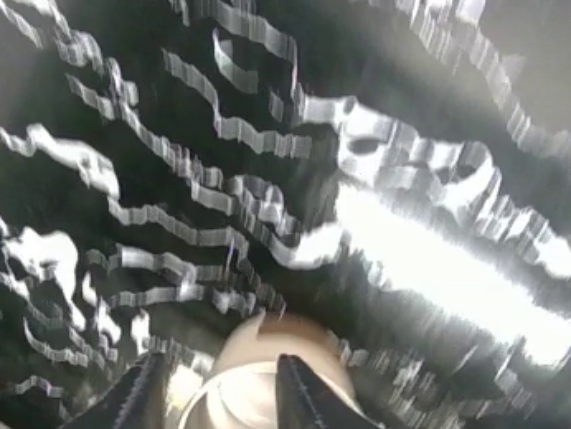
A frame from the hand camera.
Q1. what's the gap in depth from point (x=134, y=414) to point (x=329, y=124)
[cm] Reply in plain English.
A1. Point (x=329, y=124) is farther by 21.3 cm.

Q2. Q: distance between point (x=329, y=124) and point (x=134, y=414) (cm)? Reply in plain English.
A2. Roughly 23.0 cm in a straight line.

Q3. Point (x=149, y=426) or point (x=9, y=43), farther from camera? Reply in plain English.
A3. Point (x=9, y=43) is deeper.

